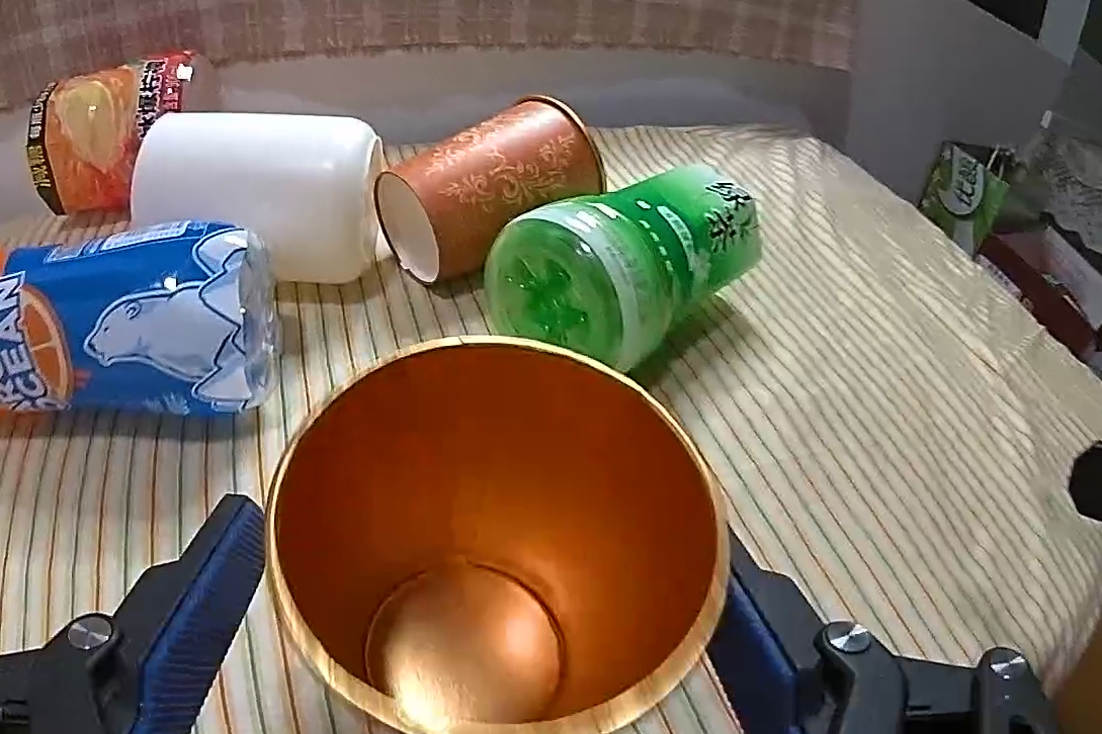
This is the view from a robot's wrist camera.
- Would the white cup have to shift to the right or to the left to be centred horizontally in the shot?
- right
- The green bottle: which way does the white cup have to move to get there, right or left?
- right
- Is the green bottle under 10 cm across?
- yes
